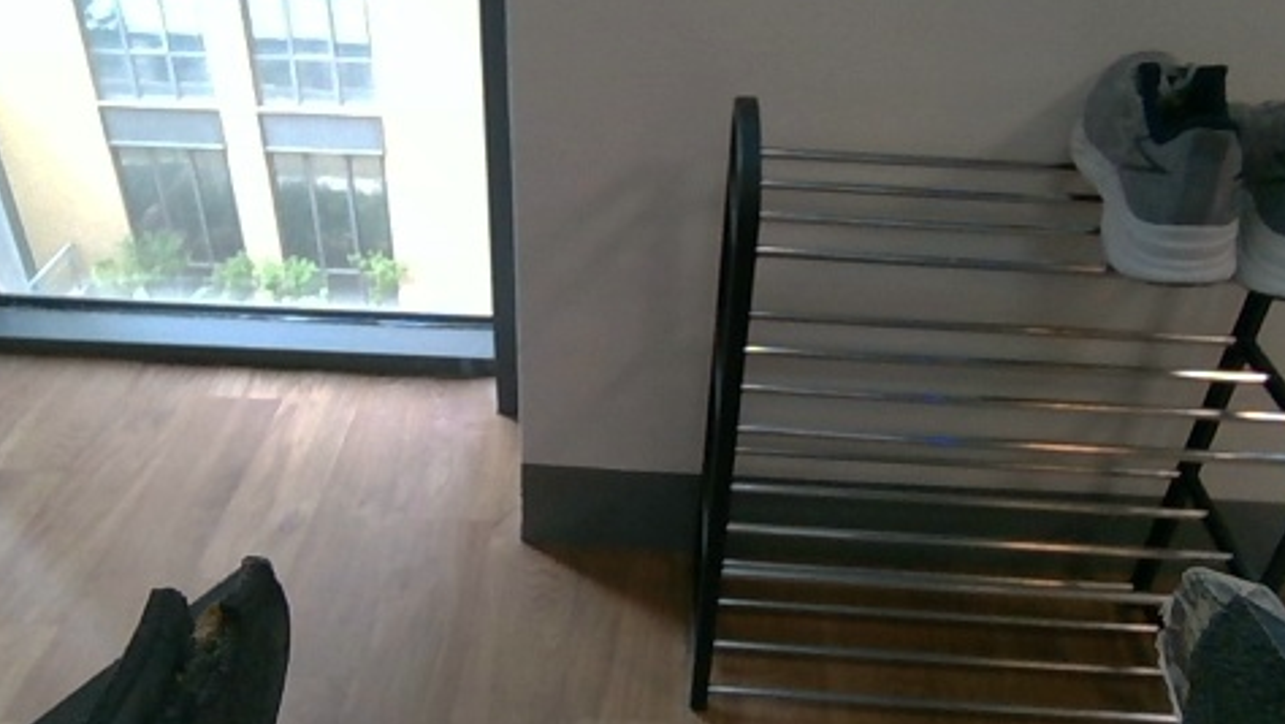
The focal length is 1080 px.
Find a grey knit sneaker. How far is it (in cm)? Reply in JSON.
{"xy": [1153, 136], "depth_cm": 71.0}
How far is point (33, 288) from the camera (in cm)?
165.6
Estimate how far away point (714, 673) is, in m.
1.002
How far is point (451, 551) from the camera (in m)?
1.160
